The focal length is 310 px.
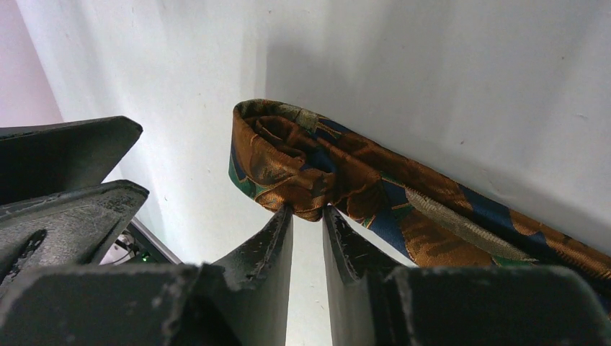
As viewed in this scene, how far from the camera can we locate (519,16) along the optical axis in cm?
8.6

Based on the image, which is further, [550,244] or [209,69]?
[209,69]

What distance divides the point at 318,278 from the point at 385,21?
0.507 feet

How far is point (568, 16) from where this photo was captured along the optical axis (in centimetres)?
8.0

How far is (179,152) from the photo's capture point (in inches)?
10.51

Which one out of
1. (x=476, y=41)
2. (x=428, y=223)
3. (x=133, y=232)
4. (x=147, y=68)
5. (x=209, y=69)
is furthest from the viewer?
(x=133, y=232)

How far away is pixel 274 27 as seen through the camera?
0.145m

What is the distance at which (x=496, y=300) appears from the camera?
3.1 centimetres

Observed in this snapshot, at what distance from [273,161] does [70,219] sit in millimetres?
82

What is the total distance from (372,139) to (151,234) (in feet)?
1.292

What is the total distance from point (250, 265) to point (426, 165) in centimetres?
8.0

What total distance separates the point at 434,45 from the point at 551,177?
56 mm

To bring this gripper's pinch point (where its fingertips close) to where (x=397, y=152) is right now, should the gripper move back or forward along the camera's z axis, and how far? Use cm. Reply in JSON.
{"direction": "back", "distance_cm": 2.2}

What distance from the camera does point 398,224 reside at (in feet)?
0.400

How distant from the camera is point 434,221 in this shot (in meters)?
0.114

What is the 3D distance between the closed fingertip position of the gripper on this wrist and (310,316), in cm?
11.8

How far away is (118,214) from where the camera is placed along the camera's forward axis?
129 millimetres

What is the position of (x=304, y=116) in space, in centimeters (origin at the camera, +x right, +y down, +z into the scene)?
(-0.2, -2.7, 14.6)

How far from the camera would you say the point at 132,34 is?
0.792 feet

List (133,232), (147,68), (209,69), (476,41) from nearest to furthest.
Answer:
1. (476,41)
2. (209,69)
3. (147,68)
4. (133,232)

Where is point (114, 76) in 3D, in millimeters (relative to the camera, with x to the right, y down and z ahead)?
(-186, -93, 296)

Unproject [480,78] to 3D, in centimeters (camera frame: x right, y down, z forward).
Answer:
(5.5, -3.0, 9.8)

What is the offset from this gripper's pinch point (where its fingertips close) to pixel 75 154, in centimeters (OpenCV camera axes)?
(-12.3, -2.8, 1.4)

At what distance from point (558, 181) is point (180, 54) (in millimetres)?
214

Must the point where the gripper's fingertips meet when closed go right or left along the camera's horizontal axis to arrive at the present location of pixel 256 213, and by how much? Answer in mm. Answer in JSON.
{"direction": "left", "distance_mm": 36}

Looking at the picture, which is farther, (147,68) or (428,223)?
(147,68)
